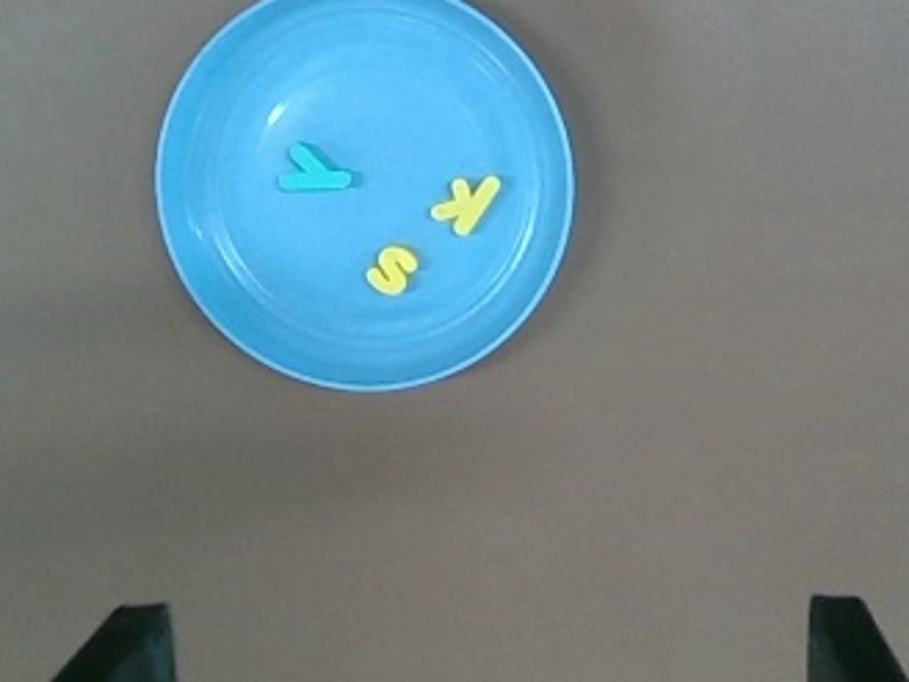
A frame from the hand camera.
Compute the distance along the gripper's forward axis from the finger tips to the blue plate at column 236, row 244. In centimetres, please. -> 36.5
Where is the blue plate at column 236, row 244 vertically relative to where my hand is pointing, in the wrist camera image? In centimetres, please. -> up: 1.6
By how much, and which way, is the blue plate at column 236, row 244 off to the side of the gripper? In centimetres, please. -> left: 15.2
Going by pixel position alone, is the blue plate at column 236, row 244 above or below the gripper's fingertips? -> above
